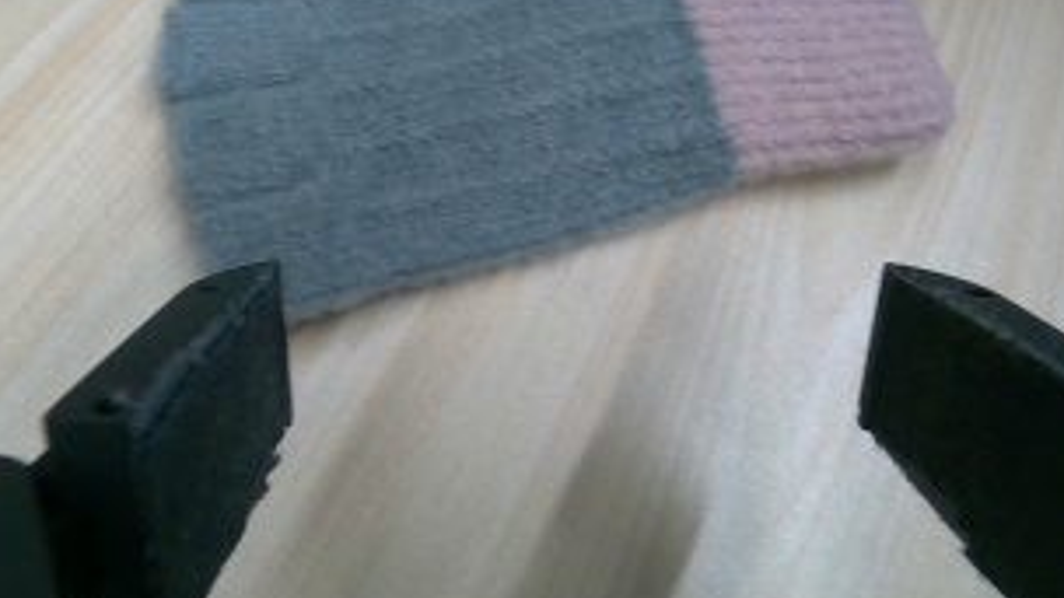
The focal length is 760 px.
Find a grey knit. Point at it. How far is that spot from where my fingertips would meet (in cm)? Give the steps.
Where the fingertips would meet: pixel (575, 309), depth ≈ 11.4 cm
Grey knit: pixel (435, 89), depth ≈ 14.5 cm
Forward = object depth - fingertip depth = 14.5 - 11.4 = 3.1 cm
Right of the fingertips ≈ -2.4 cm
Down from the fingertips ≈ -4.0 cm
Total distance = √(forward² + right² + down²) = √(3.1² + (-2.4)² + (-4.0)²) = 5.6 cm
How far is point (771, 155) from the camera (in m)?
0.154
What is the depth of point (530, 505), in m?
0.124
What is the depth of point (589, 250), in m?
0.145
